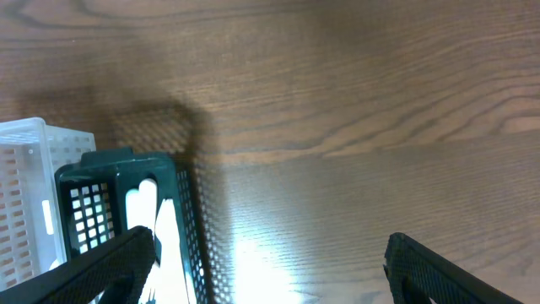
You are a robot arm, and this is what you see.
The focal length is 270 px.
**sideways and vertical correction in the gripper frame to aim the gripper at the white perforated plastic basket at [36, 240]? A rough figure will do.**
12in to the left, 7in down.

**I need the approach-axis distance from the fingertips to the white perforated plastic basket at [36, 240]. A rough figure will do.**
~8in.

